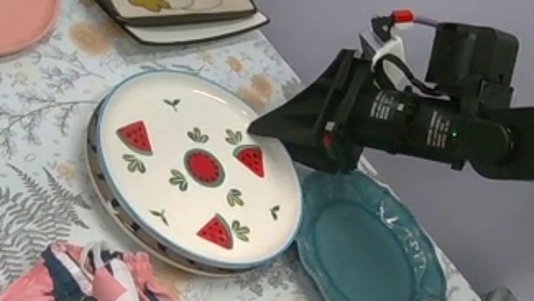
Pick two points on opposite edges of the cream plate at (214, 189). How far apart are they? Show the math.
Actual span ≈ 20.4 cm
Opposite edges: (116, 87), (280, 251)
Span in the image = √((280 - 116)² + (251 - 87)²) = 232 px
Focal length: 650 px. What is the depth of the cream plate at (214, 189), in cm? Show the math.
Distance = focal length · actual span / span in the image = 650 · 20.4 / 232 = 57.2 cm
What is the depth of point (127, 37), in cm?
64.1
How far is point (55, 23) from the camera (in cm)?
59.4
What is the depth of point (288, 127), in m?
0.613
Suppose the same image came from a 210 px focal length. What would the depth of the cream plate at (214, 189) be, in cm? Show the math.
Distance = focal length · actual span / span in the image = 210 · 20.4 / 232 = 18.5 cm
